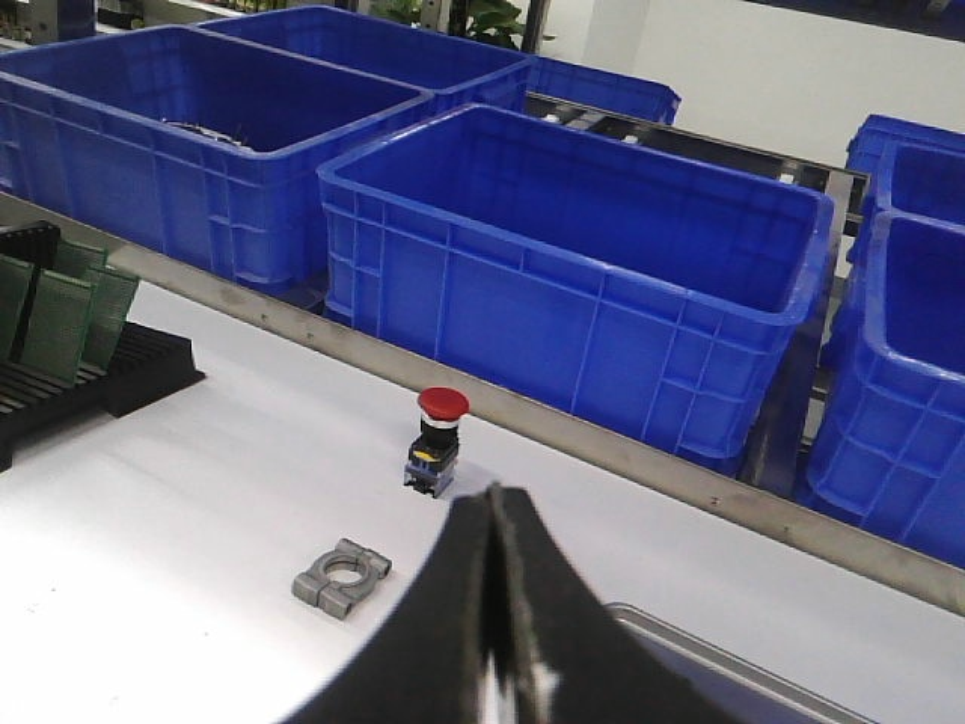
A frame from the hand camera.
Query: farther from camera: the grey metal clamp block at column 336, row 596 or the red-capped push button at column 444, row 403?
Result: That's the red-capped push button.
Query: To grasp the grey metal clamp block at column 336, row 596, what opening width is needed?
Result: Approximately 5.1 cm.
